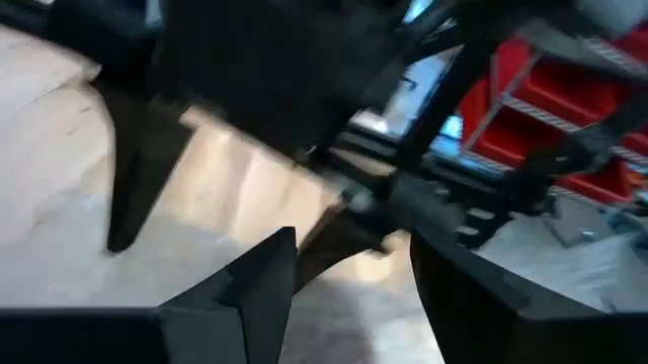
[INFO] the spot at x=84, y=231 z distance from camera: 251 millimeters
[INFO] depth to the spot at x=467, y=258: 81 millimeters
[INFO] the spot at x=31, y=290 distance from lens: 207 millimeters
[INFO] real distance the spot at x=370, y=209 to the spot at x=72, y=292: 211 millimeters
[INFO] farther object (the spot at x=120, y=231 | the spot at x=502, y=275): the spot at x=120, y=231
